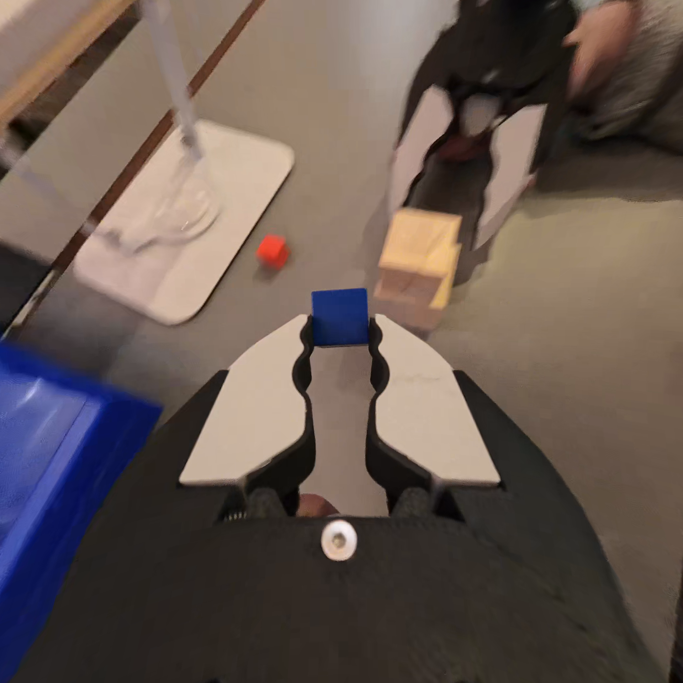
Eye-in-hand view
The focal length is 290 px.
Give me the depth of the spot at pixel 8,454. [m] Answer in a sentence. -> The photo places the spot at pixel 8,454 at a depth of 0.234 m.
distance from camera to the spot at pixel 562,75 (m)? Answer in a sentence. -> The range from the camera to the spot at pixel 562,75 is 0.183 m.
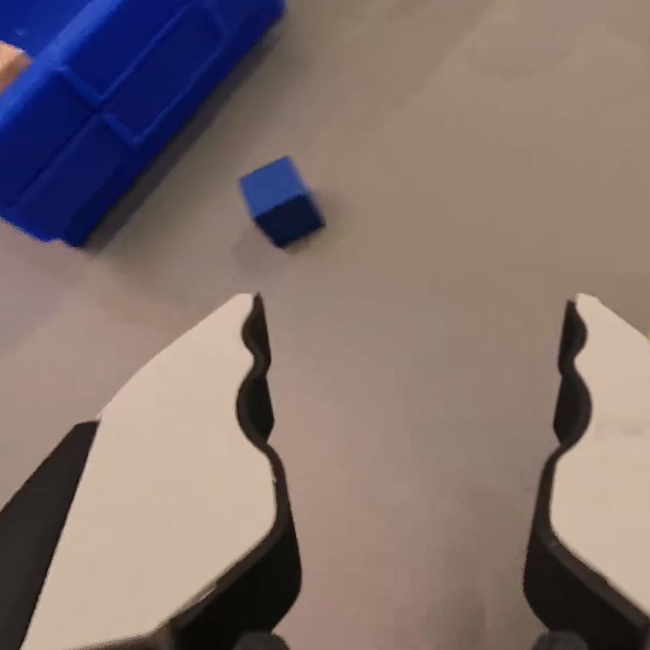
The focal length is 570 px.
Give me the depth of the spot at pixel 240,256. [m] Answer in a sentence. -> The photo places the spot at pixel 240,256 at a depth of 0.282 m.
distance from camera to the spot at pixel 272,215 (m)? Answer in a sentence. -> The range from the camera to the spot at pixel 272,215 is 0.257 m.
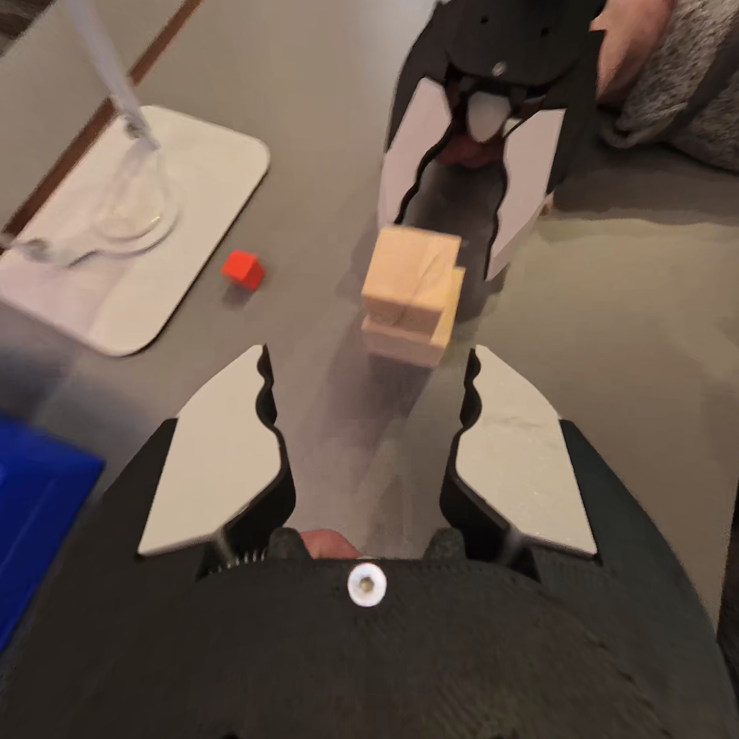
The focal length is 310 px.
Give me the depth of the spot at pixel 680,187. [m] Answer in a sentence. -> The photo places the spot at pixel 680,187 at a depth of 0.251 m.
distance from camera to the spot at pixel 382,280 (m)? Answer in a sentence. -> The range from the camera to the spot at pixel 382,280 is 0.146 m.
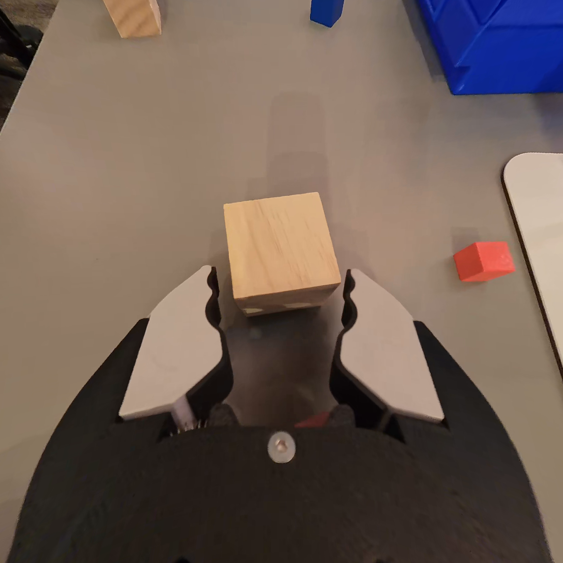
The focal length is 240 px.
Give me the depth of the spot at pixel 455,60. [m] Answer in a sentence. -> The photo places the spot at pixel 455,60 at a depth of 0.189 m.
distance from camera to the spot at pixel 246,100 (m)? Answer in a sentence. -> The range from the camera to the spot at pixel 246,100 is 0.213 m.
